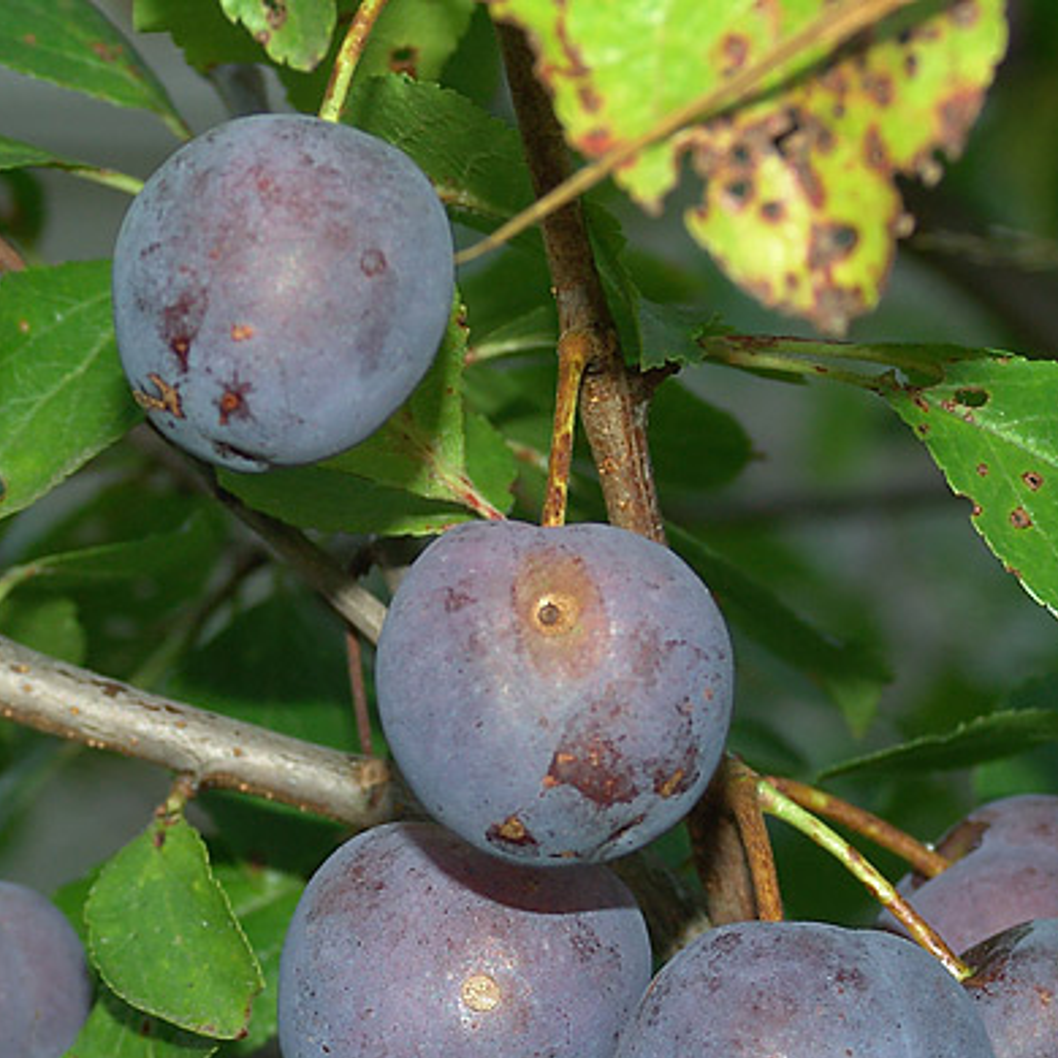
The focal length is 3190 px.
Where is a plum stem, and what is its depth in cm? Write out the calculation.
Position in the image: (861, 874)
Opposite edges: (760, 782), (967, 972)
Size in pixels = sqrt((967 - 760)**2 + (972 - 782)**2) = 281 px
Actual size ~ 2.1 cm
Distance = focal length * actual size / size in pixels = 3190 * 2.1 / 281 = 23.8 cm
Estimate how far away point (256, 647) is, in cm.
31.9
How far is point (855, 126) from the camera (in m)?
0.179
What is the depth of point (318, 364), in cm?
22.1
